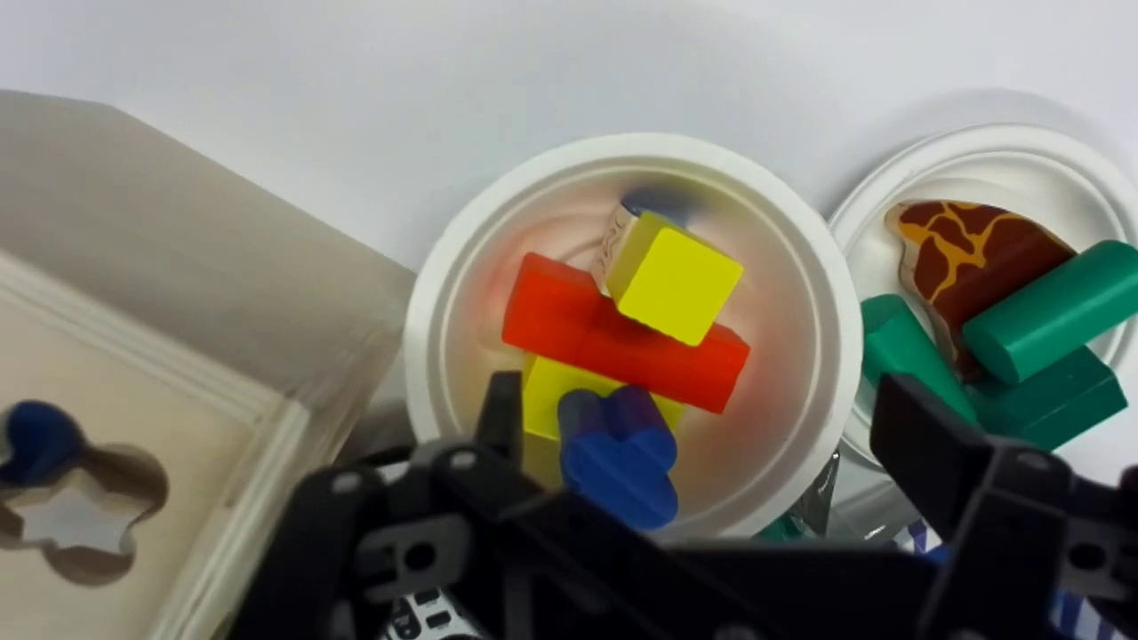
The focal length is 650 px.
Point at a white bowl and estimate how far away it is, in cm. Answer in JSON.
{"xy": [840, 337], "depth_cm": 22.0}
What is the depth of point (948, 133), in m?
0.255
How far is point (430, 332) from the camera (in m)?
0.212
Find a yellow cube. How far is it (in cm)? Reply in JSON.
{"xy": [681, 285], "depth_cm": 20.2}
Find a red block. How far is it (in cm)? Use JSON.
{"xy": [533, 306], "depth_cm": 23.0}
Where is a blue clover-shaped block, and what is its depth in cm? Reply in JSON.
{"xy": [621, 470], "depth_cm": 20.2}
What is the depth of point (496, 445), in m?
0.125
